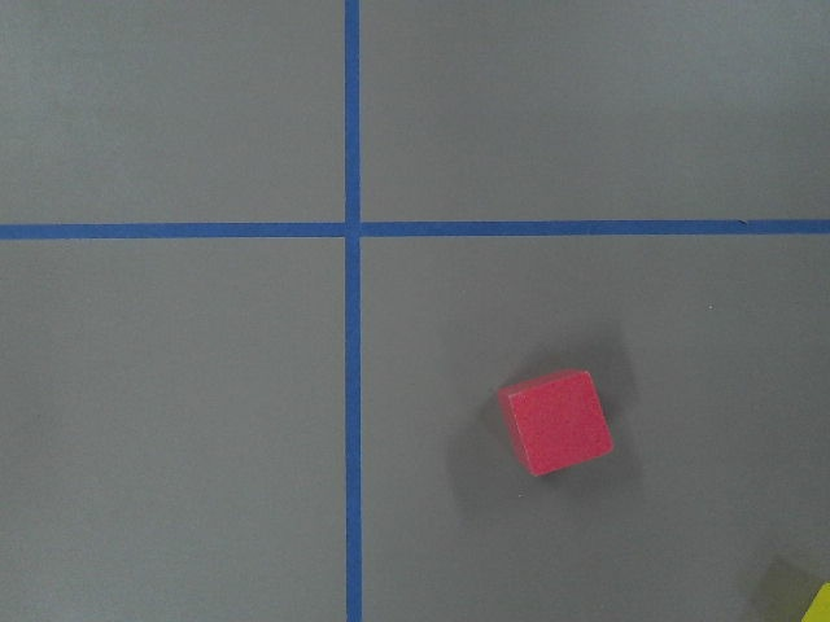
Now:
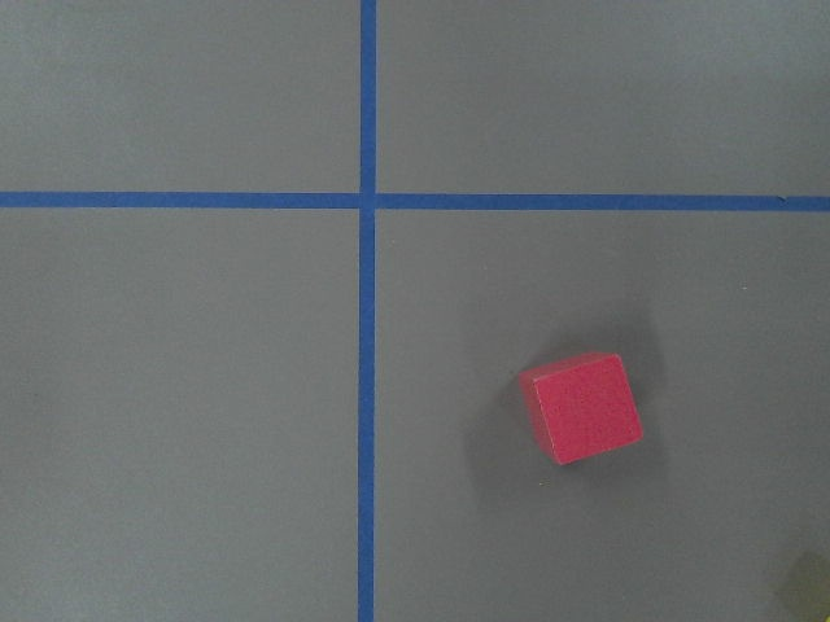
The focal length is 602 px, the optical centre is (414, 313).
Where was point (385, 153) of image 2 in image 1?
[369, 184]
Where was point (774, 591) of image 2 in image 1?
[747, 597]
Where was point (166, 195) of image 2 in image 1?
[163, 225]
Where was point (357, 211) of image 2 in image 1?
[343, 239]
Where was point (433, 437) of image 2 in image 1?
[417, 452]
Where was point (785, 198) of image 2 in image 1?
[746, 222]
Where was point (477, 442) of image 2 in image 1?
[459, 456]
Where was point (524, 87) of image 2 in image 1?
[498, 121]
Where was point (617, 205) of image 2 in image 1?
[588, 230]
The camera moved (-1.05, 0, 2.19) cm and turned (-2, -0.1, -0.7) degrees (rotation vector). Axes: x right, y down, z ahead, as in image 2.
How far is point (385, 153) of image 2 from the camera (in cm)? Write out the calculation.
In image 1: (369, 184)
Lens distortion: small
Corrected for the turn = (369, 184) rotated by (2, 0.1, 0.7) degrees = (371, 161)
Disparity in x = 371 - 385 = -14 px
Pixels from centre = 371 - 414 = -43 px
Depth = (focal length * move right - pixels from centre * move ahead) / disparity = (602 * (-1.05) - (-43) * 2.19) / (-14) = (-632.1 - (-94.17)) / (-14) = -537.93 / (-14) = 38.4 cm
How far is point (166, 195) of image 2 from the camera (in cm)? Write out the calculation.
In image 1: (163, 225)
Lens distortion: small
Corrected for the turn = (163, 225) rotated by (2, 0.1, 0.7) degrees = (164, 200)
Disparity in y = 200 - 195 = 5 px, too small to triangulate
Depth by eye: about 38.2 cm
